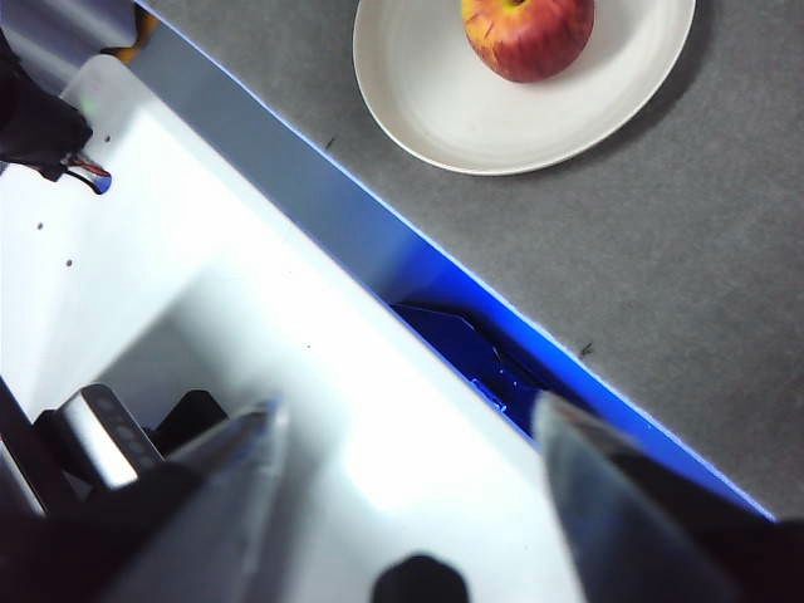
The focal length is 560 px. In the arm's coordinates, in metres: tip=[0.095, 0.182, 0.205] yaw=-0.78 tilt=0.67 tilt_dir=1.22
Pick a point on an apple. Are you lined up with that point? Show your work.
Apple: at (529, 40)
Where the gripper would land if lowered straight down: (518, 423)
Gap right in the image ≈ 0.019 m
Gap up in the image ≈ 0.201 m
Image right, in the arm's axes = (cos(yaw), sin(yaw)) = (cos(-0.78), sin(-0.78)) = (0.711, -0.703)
Image up, in the arm's axes = (-sin(yaw), cos(yaw)) = (0.703, 0.711)
Move = gap right · image right + gap up · image up = 0.019 · (0.711, -0.703) + 0.201 · (0.703, 0.711) = (0.155, 0.130) m
Target = tip + move = (0.095, 0.182) + (0.155, 0.130) = (0.250, 0.312) m
Length of the move = √(0.155² + 0.130²) = 0.202 m
Lined up (within 0.02 m)? 0.202 ≥ 0.02, so no
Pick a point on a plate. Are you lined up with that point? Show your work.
Plate: at (445, 107)
Where the gripper would land if lowered straight down: (518, 423)
Gap right in the image ≈ -0.038 m
Gap up in the image ≈ 0.197 m
Image right, in the arm's axes = (cos(yaw), sin(yaw)) = (cos(-0.78), sin(-0.78)) = (0.711, -0.703)
Image up, in the arm's axes = (-sin(yaw), cos(yaw)) = (0.703, 0.711)
Move = gap right · image right + gap up · image up = -0.038 · (0.711, -0.703) + 0.197 · (0.703, 0.711) = (0.111, 0.167) m
Target = tip + move = (0.095, 0.182) + (0.111, 0.167) = (0.206, 0.349) m
Length of the move = √(0.111² + 0.167²) = 0.201 m
Lined up (within 0.02 m)? 0.201 ≥ 0.02, so no
